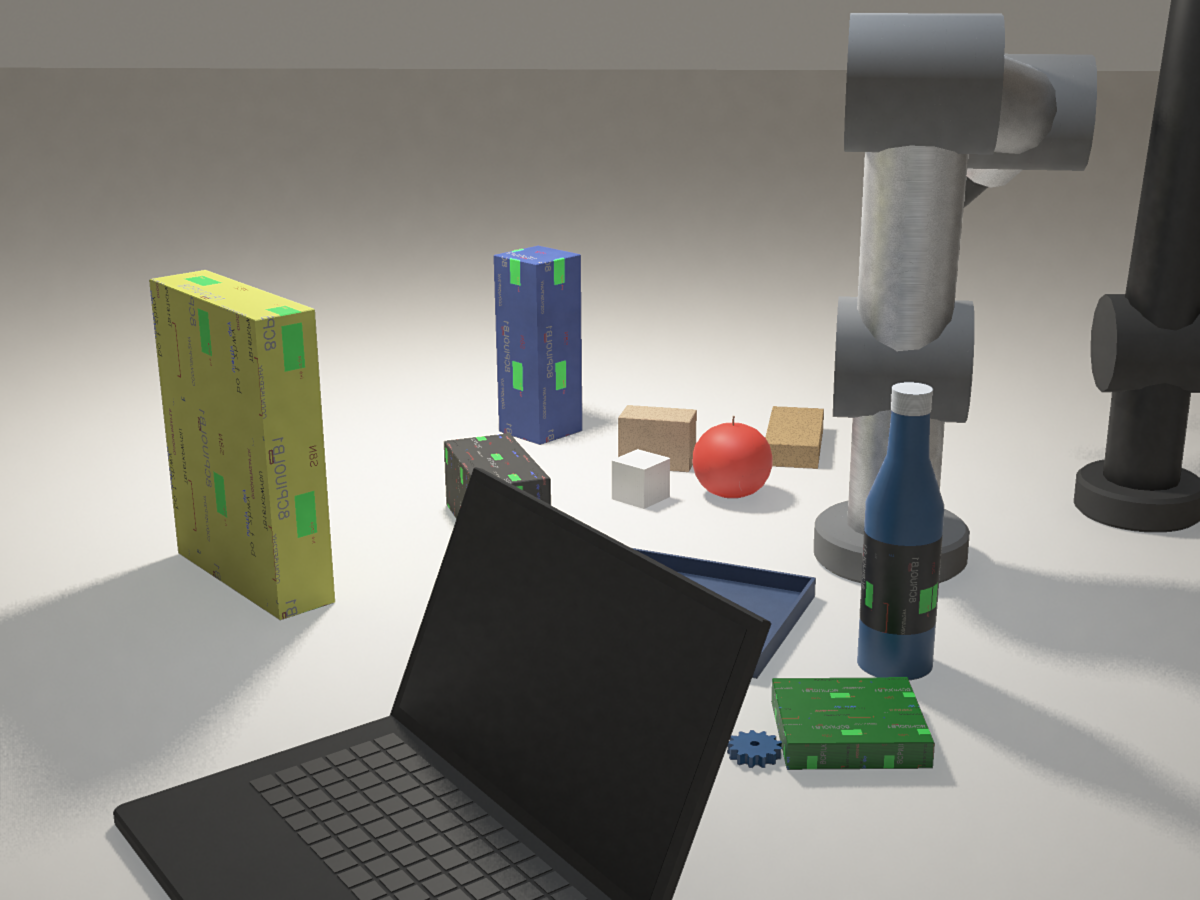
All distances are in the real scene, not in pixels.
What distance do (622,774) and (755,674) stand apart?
0.966 feet

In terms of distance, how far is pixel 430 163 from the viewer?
143.70 inches

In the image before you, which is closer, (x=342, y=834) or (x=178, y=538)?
(x=342, y=834)

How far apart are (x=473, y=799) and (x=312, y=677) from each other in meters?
0.244

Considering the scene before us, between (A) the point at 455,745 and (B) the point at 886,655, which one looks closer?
(A) the point at 455,745

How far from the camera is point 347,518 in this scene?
1.540 m

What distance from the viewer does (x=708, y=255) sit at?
8.788 ft

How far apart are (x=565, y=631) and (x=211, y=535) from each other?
1.648 ft

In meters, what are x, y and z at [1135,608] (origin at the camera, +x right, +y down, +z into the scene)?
(0.462, 0.137, 1.333)

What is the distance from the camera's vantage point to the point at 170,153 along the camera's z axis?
382.4cm

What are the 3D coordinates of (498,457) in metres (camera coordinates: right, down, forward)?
(-0.099, 0.007, 1.501)

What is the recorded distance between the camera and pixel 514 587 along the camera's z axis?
1.061 metres

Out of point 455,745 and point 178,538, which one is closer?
point 455,745

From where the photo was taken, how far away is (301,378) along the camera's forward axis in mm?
1274

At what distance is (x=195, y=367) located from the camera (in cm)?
133.7

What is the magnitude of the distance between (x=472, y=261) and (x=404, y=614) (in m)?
1.395

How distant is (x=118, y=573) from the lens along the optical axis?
4.649 ft
